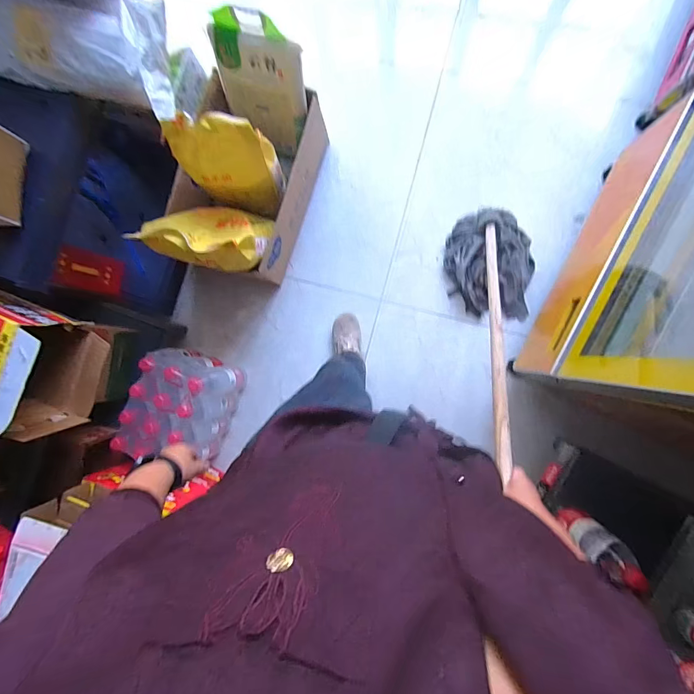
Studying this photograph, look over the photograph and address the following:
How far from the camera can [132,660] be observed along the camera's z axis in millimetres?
144

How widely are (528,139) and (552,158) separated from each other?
0.406 feet

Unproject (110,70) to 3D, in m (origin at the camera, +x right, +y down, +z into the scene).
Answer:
(-0.484, -0.566, 0.774)

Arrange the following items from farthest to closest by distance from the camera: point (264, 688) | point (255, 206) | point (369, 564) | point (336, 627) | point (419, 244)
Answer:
point (419, 244) > point (255, 206) > point (369, 564) > point (336, 627) > point (264, 688)

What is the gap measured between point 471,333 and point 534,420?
340mm

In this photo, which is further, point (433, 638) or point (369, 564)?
point (369, 564)

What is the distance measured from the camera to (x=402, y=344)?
134.5cm

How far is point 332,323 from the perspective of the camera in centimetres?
136.1

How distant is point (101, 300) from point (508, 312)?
1.378 meters

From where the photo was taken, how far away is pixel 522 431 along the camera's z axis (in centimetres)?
126.3

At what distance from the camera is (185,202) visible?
1221mm

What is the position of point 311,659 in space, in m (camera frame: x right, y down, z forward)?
(-0.014, 0.125, 0.151)

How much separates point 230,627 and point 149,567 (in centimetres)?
5.3

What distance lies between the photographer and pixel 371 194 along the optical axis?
136.0 cm

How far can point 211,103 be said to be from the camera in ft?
4.184

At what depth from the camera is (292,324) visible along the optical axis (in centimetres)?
139.6

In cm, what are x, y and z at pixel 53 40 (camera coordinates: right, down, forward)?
(-58.8, -61.2, 75.4)

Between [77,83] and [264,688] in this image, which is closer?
[264,688]

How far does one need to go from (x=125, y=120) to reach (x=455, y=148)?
116.5 centimetres

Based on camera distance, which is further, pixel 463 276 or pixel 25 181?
pixel 463 276

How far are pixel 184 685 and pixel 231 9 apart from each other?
1.326 metres

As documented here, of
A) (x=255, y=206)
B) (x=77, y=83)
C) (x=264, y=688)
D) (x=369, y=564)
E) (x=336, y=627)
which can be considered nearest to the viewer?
(x=264, y=688)

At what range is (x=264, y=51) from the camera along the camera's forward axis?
1039 mm
